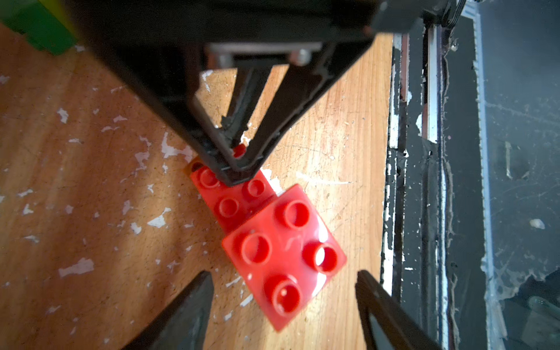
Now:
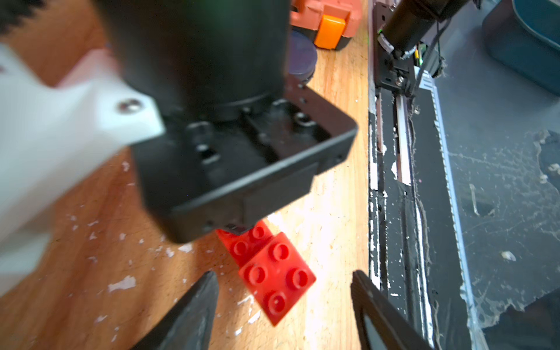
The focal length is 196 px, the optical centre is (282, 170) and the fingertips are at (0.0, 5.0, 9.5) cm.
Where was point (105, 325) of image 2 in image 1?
[59, 316]
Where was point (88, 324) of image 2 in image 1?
[37, 317]
